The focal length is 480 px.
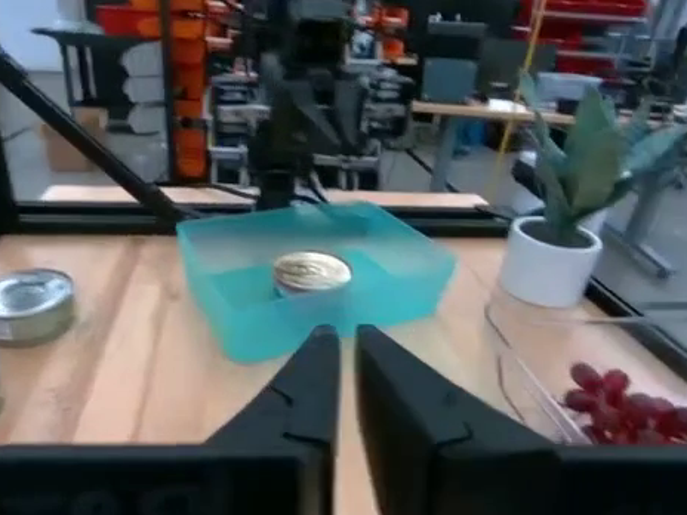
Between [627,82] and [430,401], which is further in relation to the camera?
[627,82]

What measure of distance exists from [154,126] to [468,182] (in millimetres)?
1922

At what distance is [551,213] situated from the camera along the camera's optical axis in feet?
1.833

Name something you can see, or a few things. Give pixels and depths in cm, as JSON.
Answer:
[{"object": "tray", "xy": [252, 311], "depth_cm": 39.8}]

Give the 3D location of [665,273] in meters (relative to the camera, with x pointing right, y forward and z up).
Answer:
(1.659, 2.639, -0.082)

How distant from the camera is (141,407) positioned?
0.362 meters

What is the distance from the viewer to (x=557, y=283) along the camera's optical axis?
557 millimetres

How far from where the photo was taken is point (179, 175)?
252.6cm

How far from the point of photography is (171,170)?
8.237 ft

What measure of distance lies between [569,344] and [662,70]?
275.6 cm

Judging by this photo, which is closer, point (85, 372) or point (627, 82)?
point (85, 372)

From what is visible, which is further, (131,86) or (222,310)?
(131,86)

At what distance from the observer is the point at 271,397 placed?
69mm

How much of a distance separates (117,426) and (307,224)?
0.340 meters

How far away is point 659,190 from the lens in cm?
278.8

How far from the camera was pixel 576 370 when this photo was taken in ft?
1.241

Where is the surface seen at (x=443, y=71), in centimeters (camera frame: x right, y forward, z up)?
(43.0, 215.7, 81.3)

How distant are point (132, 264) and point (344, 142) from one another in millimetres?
325
